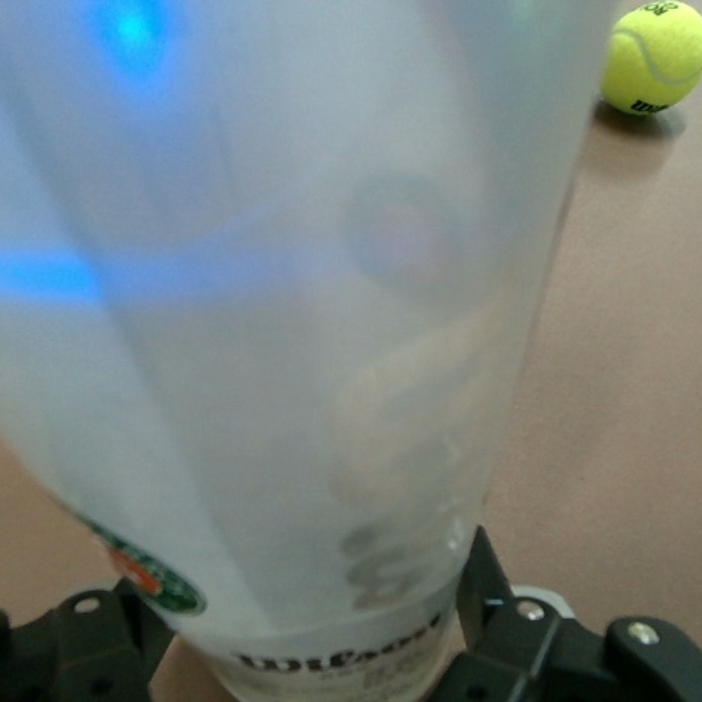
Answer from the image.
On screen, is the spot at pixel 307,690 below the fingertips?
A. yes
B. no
A
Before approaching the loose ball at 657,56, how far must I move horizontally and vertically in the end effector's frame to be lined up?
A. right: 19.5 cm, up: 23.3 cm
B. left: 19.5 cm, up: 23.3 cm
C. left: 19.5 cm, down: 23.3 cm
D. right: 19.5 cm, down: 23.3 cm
A
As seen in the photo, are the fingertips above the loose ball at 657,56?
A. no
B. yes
A
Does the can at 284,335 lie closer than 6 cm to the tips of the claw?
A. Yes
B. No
B
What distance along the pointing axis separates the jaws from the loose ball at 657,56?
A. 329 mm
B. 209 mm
B
